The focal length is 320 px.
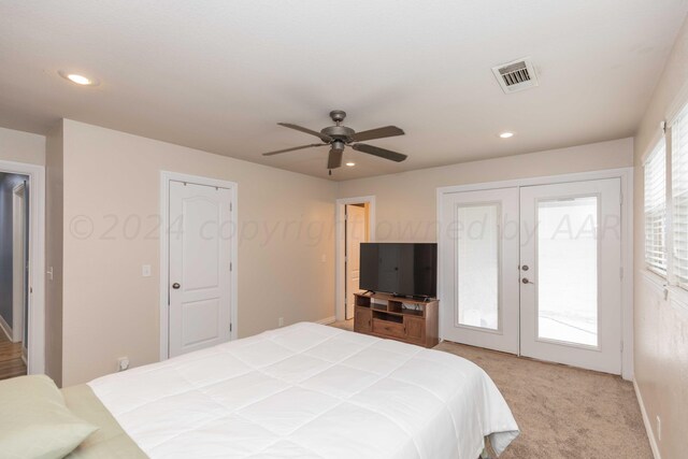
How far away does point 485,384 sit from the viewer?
1943 mm

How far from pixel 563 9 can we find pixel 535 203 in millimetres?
2784

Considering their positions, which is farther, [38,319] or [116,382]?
[38,319]

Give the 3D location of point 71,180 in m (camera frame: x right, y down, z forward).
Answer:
(-2.37, -0.43, 2.83)

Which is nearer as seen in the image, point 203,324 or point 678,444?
point 678,444

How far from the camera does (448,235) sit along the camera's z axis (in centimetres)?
446

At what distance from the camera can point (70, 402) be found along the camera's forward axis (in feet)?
4.83

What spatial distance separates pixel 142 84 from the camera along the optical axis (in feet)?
7.08

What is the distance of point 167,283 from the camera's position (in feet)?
11.4

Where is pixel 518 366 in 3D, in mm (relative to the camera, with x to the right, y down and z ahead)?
(1943, 1518, 3611)

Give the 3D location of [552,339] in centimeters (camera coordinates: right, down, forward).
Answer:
(238, 125, 371)

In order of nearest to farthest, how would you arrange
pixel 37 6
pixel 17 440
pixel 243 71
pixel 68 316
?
pixel 17 440 < pixel 37 6 < pixel 243 71 < pixel 68 316

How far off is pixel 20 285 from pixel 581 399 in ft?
21.4

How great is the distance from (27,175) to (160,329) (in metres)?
2.01

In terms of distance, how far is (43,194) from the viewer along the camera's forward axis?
3.17m

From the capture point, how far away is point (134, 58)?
6.06 ft

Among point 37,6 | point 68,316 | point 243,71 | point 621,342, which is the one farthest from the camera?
point 621,342

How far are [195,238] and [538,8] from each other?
361 centimetres

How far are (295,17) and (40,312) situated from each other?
3.68 m

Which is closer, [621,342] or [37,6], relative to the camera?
[37,6]

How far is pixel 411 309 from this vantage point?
453 cm

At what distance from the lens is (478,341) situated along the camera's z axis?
13.8 feet

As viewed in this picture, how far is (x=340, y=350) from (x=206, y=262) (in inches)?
92.1
